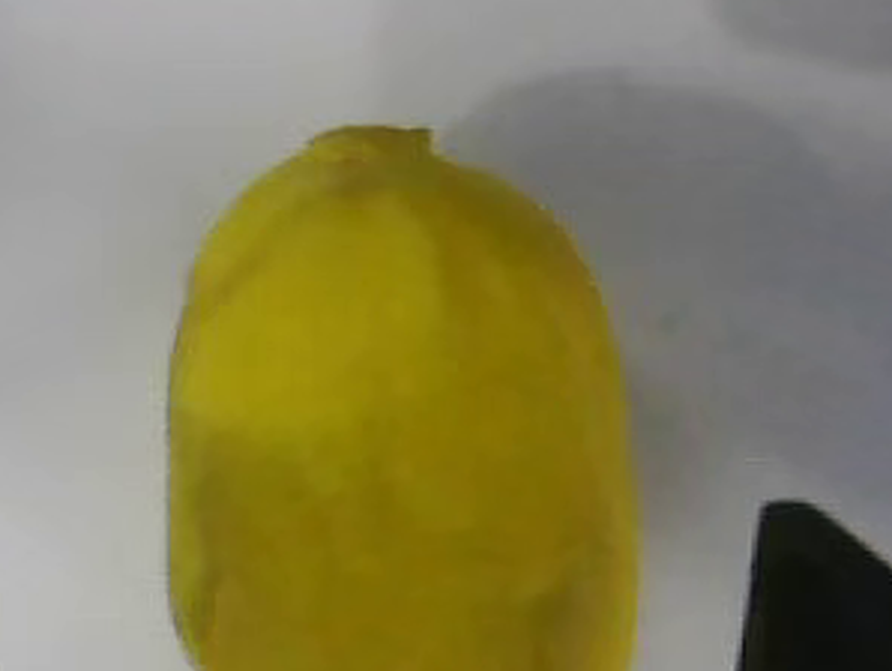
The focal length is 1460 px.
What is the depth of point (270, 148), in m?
0.184
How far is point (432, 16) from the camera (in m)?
0.186
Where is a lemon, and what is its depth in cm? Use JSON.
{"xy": [405, 471], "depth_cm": 12.8}
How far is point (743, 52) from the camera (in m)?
0.186
